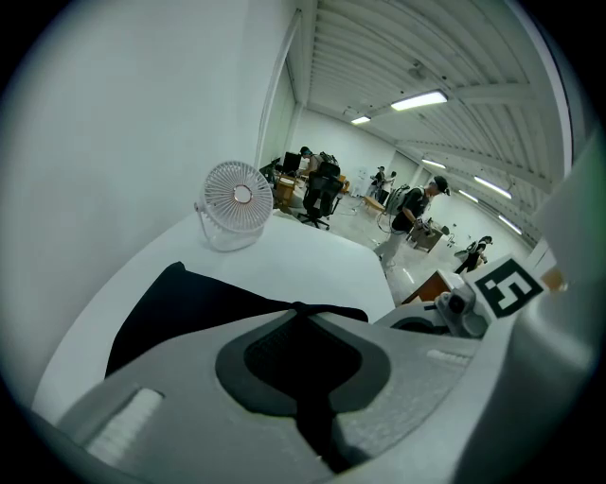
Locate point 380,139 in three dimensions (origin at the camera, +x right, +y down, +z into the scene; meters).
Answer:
(2.640, -3.303, 3.723)

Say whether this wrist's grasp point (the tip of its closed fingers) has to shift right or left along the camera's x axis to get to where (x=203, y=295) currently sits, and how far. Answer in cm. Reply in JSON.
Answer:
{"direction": "left", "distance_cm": 12.9}

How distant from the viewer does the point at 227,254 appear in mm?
294

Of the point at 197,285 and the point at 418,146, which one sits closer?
the point at 197,285

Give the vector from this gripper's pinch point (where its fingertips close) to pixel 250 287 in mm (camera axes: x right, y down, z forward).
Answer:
(-97, 34, 139)

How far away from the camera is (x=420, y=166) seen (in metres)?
3.881

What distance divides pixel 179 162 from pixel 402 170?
604.2cm

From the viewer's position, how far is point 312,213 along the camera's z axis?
2314 mm

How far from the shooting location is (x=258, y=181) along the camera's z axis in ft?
0.945

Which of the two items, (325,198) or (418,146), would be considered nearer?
(325,198)

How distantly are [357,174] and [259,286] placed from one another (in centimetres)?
524.8

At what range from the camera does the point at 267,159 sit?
2.622 meters

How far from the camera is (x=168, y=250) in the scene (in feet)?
0.826

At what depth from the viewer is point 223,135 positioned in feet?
2.064

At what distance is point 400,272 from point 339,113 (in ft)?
14.969

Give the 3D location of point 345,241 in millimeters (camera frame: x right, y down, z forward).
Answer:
(150, 3, 453)

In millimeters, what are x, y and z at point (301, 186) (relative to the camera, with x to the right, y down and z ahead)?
(64, -1339, 3417)

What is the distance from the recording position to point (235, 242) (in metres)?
0.315

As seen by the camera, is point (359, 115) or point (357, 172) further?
point (357, 172)

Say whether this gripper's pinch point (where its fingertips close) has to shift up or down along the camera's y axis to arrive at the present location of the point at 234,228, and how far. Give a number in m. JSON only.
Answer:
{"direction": "up", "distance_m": 0.076}

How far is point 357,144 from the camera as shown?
12.948ft

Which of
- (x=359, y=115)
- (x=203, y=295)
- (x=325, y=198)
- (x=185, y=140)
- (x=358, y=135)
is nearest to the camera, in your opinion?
(x=203, y=295)

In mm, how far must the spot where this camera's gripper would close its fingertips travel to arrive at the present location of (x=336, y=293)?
201

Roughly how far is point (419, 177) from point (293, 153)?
4692mm

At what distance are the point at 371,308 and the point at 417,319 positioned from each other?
174 mm

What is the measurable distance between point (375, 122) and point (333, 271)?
16.381 feet

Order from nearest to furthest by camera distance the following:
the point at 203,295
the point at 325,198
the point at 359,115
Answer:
1. the point at 203,295
2. the point at 325,198
3. the point at 359,115
